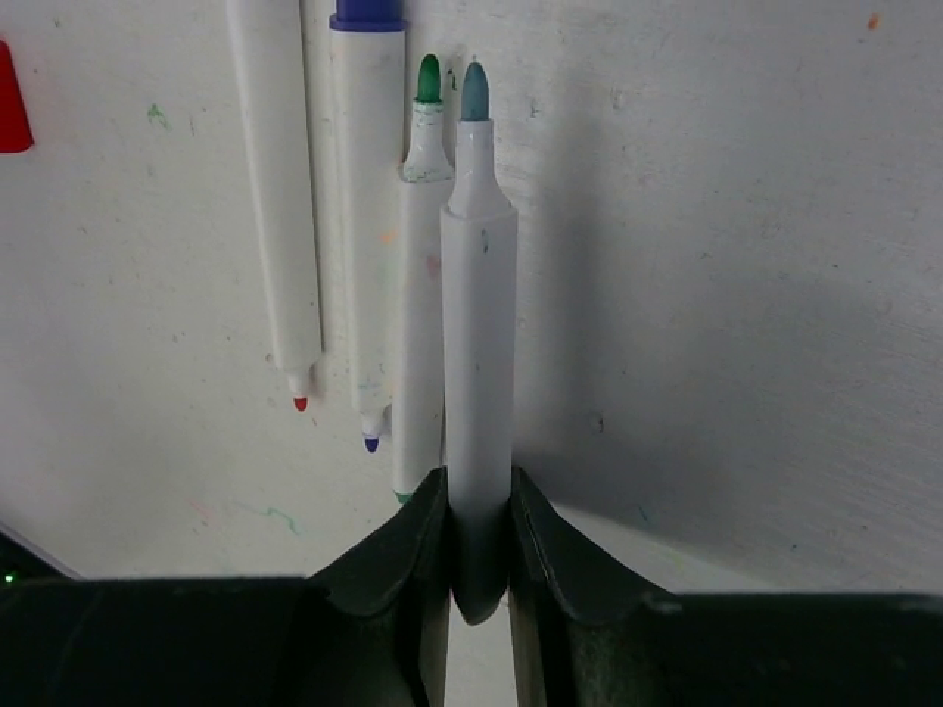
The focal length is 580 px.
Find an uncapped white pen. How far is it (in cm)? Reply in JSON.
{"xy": [476, 279], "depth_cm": 9.2}
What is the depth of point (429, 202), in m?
0.109
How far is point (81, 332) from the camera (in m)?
0.222
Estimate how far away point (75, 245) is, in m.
0.191
